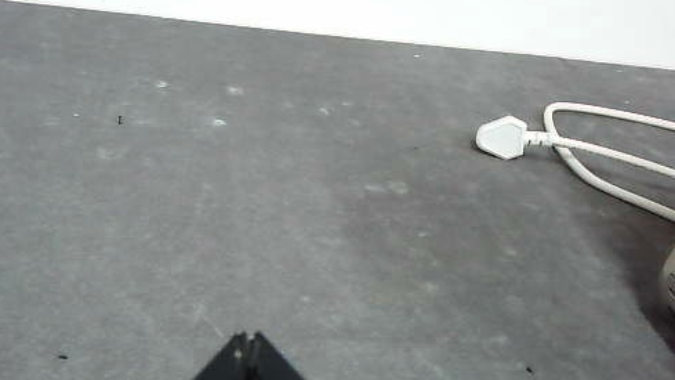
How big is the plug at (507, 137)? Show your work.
Physical size ≈ 3.7 cm
Endpoints: (480, 128), (525, 143)
Size in the image = sqrt((525 - 480)^2 + (143 - 128)^2) = 47 px
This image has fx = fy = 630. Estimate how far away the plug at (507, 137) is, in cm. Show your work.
Depth = focal length * physical size / size in the image = 630 * 3.7 / 47 = 49.6 cm
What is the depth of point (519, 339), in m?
0.325
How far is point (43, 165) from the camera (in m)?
0.406
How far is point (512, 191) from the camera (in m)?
0.462
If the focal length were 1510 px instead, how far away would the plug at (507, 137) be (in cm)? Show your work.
Depth = focal length * physical size / size in the image = 1510 * 3.7 / 47 = 118.9 cm
